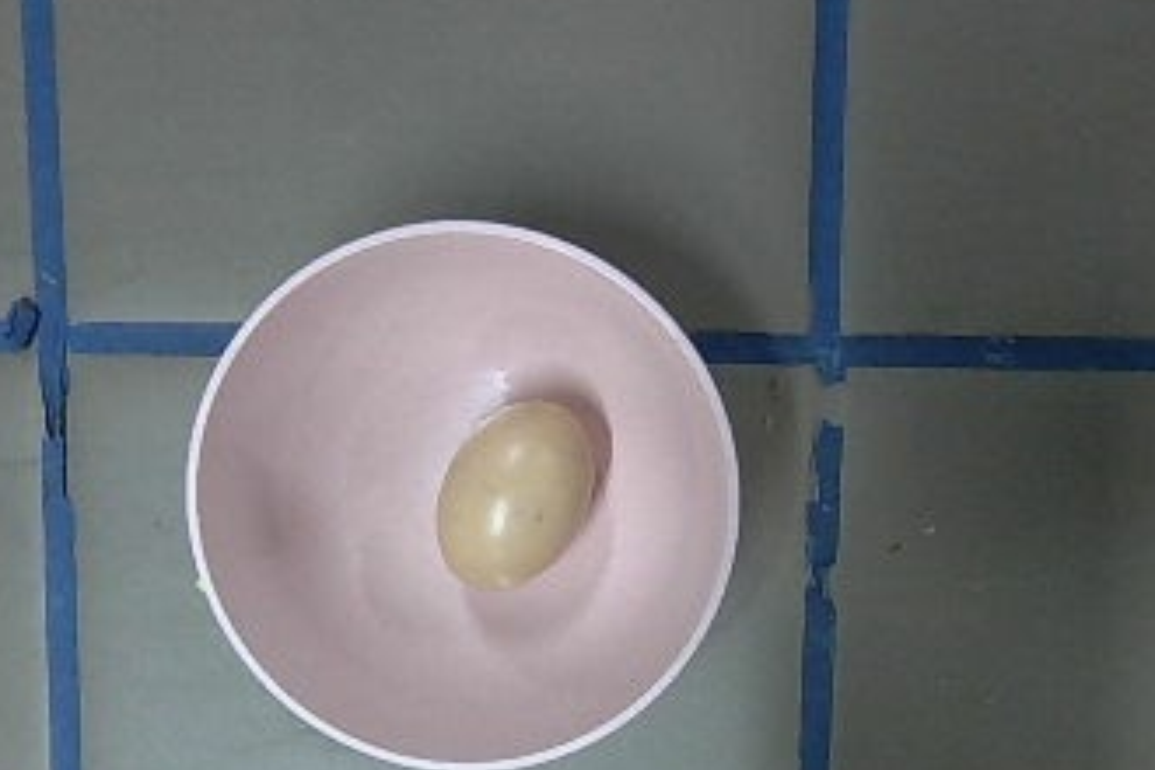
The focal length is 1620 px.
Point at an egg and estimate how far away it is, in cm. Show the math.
Location: (512, 495)
Opposite edges: (516, 404), (516, 586)
Size in the image = 586 - 404 = 182 px
Real size ≈ 5.4 cm
Depth = focal length × real size / size in the image = 1620 × 5.4 / 182 = 48.1 cm
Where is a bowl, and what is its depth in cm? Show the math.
Location: (316, 596)
Opposite edges: (187, 497), (740, 497)
Size in the image = 740 - 187 = 553 px
Real size ≈ 15.0 cm
Depth = focal length × real size / size in the image = 1620 × 15.0 / 553 = 43.9 cm
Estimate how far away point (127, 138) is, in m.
0.488
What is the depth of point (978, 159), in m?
0.482
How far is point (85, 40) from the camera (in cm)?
48.4
